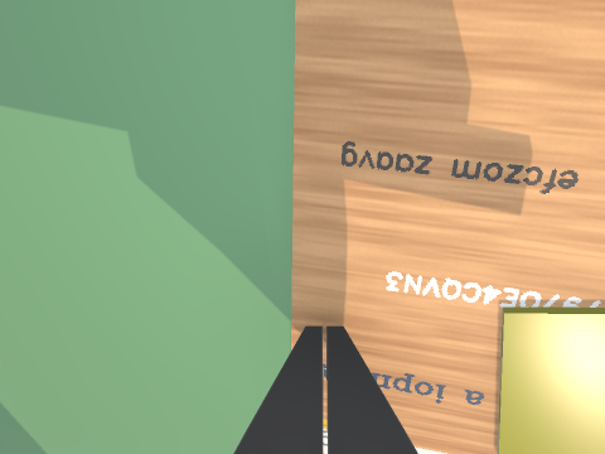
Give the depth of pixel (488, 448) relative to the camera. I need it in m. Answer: around 0.139m
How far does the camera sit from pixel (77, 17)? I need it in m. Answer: around 0.111m
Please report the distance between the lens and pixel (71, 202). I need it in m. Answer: around 0.136m
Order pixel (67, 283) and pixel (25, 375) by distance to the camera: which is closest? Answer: pixel (67, 283)
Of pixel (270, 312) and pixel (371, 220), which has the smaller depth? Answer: pixel (371, 220)
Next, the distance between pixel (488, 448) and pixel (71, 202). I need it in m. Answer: around 0.148m
